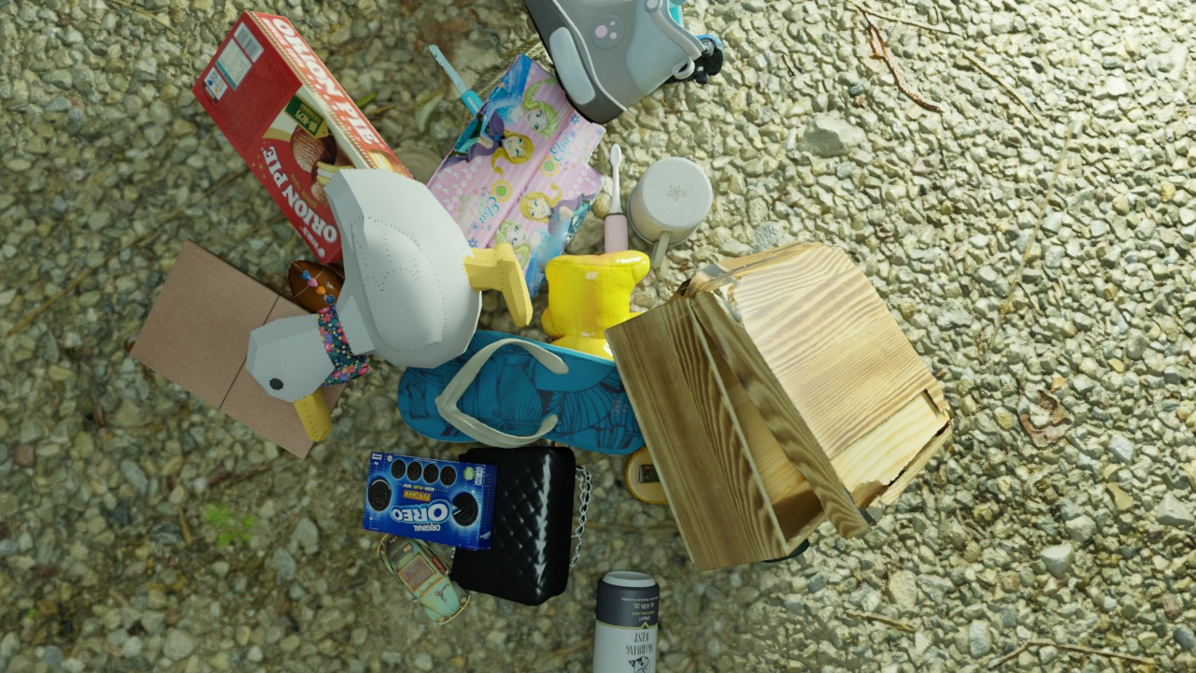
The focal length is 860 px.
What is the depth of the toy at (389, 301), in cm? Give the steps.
Opposite edges: (264, 325), (528, 323)
Real size across the line of sight ≈ 24.6 cm
Size in pixels = √((528 - 264)² + (325 - 323)²) = 264 px
Depth = focal length × real size / size in pixels = 860 × 24.6 / 264 = 80.1 cm
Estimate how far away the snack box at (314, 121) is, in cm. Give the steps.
Opposite edges: (200, 74), (340, 258)
Real size across the line of sight ≈ 23.3 cm
Size in pixels = √((340 - 200)² + (258 - 74)²) = 231 px
Depth = focal length × real size / size in pixels = 860 × 23.3 / 231 = 86.7 cm
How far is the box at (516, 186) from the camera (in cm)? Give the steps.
Opposite edges: (530, 58), (530, 295)
Real size across the line of sight ≈ 25.1 cm
Size in pixels = 295 - 58 = 237 px
Depth = focal length × real size / size in pixels = 860 × 25.1 / 237 = 91.1 cm
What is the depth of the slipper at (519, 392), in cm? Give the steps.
Opposite edges: (396, 396), (635, 415)
Real size across the line of sight ≈ 23.2 cm
Size in pixels = √((635 - 396)² + (415 - 396)²) = 240 px
Depth = focal length × real size / size in pixels = 860 × 23.2 / 240 = 83.1 cm
